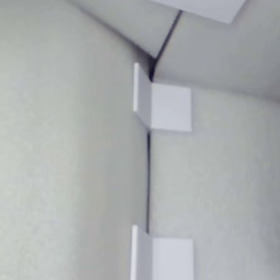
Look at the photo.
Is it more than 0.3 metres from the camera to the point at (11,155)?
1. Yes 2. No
1
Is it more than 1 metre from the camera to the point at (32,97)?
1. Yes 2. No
2
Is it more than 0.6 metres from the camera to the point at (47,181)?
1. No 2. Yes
1
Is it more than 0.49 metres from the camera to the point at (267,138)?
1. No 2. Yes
2
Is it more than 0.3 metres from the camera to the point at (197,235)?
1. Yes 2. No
1
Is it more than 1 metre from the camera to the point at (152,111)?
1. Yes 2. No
2
